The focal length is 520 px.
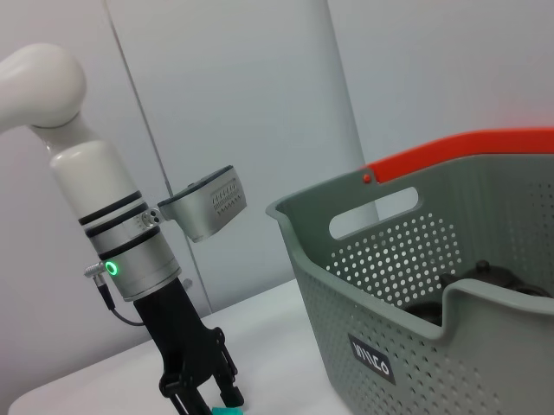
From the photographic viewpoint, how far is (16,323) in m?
0.733

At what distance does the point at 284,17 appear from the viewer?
2.490 feet

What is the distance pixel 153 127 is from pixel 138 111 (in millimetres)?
30

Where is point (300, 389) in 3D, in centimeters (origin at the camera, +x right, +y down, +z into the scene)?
(1.9, 18.5, 54.1)

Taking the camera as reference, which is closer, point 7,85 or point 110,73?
point 7,85

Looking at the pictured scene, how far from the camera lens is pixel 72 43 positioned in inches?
27.32

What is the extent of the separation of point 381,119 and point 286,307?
29.5cm

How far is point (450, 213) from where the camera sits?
58.1cm

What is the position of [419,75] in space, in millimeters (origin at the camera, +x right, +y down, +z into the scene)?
(165, -162, 635)

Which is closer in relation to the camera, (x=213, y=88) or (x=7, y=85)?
(x=7, y=85)

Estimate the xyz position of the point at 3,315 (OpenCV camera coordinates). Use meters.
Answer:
(-0.383, 0.145, 0.727)

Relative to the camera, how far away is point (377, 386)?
37.8 cm

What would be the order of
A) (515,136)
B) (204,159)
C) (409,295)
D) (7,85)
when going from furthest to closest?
(204,159)
(409,295)
(515,136)
(7,85)

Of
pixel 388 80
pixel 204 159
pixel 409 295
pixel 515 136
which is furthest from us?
pixel 204 159

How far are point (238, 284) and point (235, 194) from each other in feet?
1.208

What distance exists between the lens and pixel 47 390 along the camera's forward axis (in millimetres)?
704

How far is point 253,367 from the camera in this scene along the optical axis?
60.8cm

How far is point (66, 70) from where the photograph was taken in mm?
421

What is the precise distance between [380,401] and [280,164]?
48.0 centimetres

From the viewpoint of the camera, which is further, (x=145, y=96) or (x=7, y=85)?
(x=145, y=96)

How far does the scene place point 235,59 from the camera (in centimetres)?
75.5

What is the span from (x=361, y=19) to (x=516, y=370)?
0.565 metres

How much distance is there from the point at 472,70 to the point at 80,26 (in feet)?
1.614
